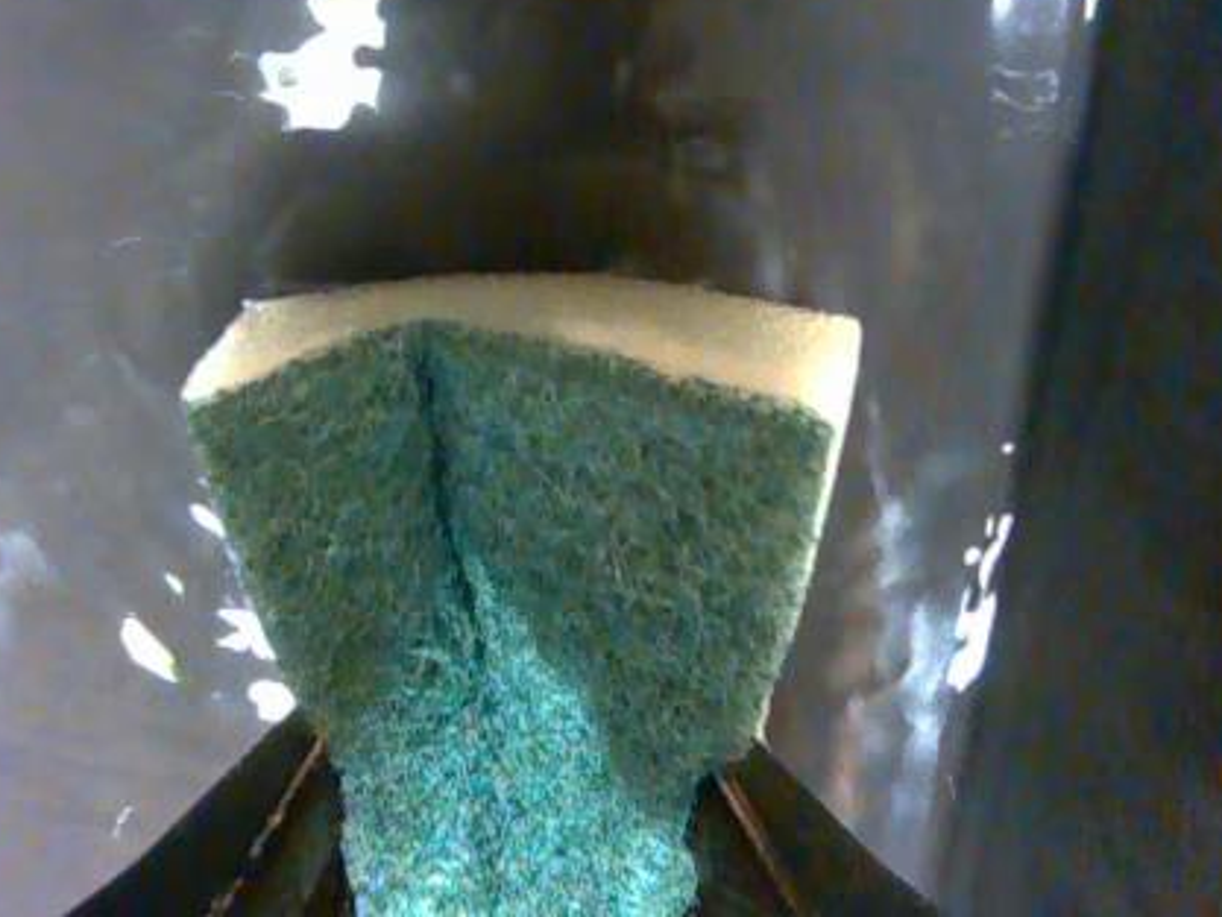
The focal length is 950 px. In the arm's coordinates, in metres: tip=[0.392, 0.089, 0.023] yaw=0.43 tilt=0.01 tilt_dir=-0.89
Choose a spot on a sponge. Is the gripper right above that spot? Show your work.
Sponge: at (520, 452)
Spot straight below the gripper: (505, 734)
Error right in the picture ~ 0.002 m
Error up in the picture ~ 0.035 m
Picture right, in the arm's axes = (cos(yaw), sin(yaw)) = (cos(0.43), sin(0.43)) = (0.909, 0.417)
Picture up, in the arm's axes = (-sin(yaw), cos(yaw)) = (-0.417, 0.909)
Move = error right * picture right + error up * picture up = 0.002 * (0.909, 0.417) + 0.035 * (-0.417, 0.909) = (-0.013, 0.033) m
Goal = tip + move = (0.392, 0.089) + (-0.013, 0.033) = (0.379, 0.122) m
Length of the move = sqrt((-0.013)**2 + 0.033**2) = 0.035 m
Lined up (within 0.02 m)? 0.035 >= 0.02, so no
